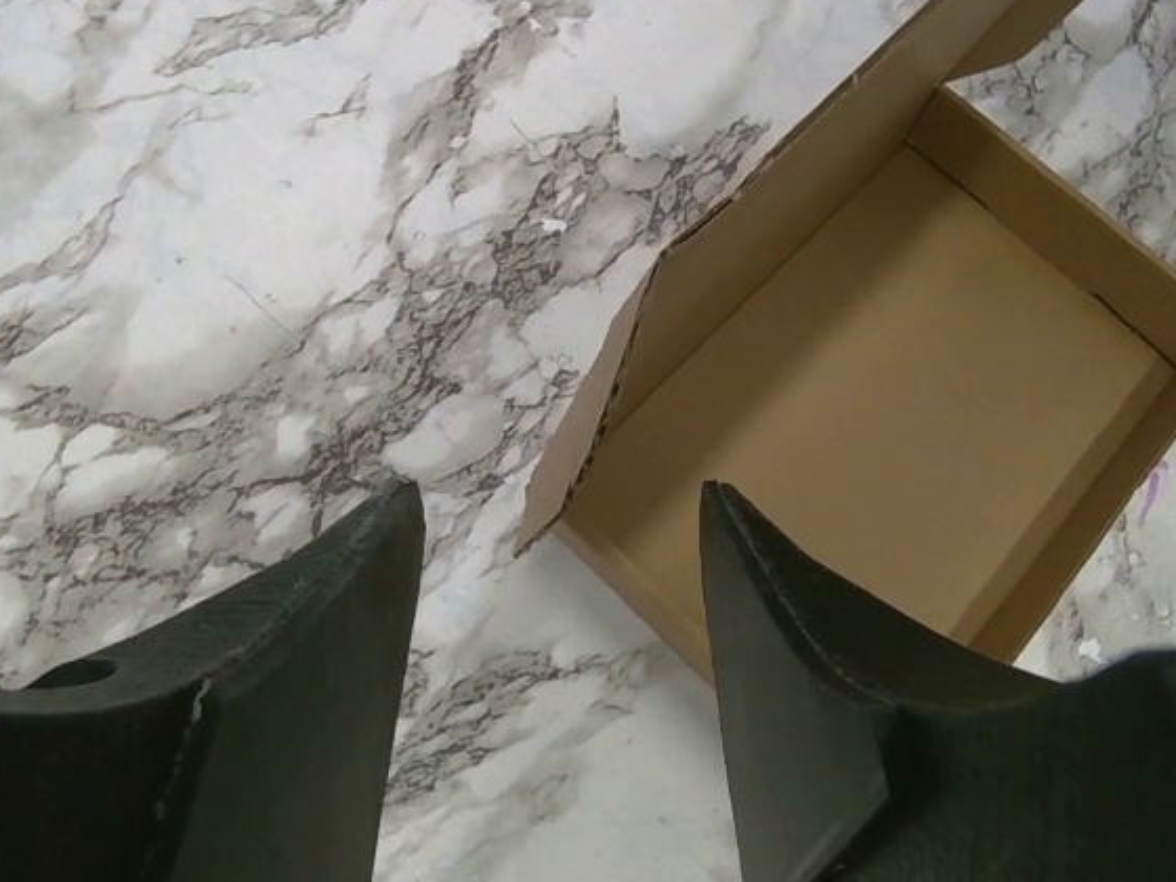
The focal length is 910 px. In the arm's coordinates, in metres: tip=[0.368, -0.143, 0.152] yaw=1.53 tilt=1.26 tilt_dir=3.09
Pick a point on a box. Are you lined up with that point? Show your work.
Box: at (906, 351)
Going straight down, the gripper lands at: (548, 621)
Gap right in the picture ≈ 0.120 m
Gap up in the picture ≈ 0.091 m
Picture right, in the arm's axes = (cos(yaw), sin(yaw)) = (cos(1.53), sin(1.53)) = (0.041, 0.999)
Picture up, in the arm's axes = (-sin(yaw), cos(yaw)) = (-0.999, 0.041)
Move = gap right × picture right + gap up × picture up = 0.120 × (0.041, 0.999) + 0.091 × (-0.999, 0.041) = (-0.086, 0.124) m
New position = tip + move = (0.368, -0.143) + (-0.086, 0.124) = (0.282, -0.019) m
Length of the move = √((-0.086)² + 0.124²) = 0.151 m
Lined up (within 0.02 m)? 0.151 ≥ 0.02, so no
